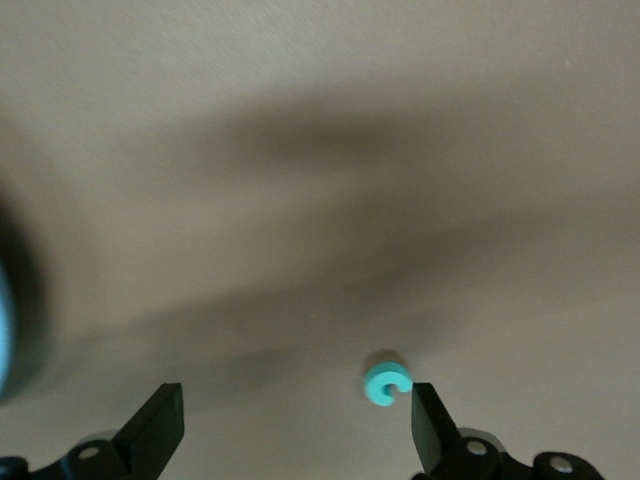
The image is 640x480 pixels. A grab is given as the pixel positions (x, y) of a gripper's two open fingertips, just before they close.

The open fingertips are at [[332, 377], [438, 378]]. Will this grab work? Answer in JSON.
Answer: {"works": true}

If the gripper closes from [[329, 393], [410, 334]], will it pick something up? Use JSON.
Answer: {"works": false, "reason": "slips"}

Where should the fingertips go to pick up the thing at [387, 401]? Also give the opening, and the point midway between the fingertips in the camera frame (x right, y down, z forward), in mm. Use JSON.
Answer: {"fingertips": [[348, 408], [429, 351]], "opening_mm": 59, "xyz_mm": [36, 77, 217]}

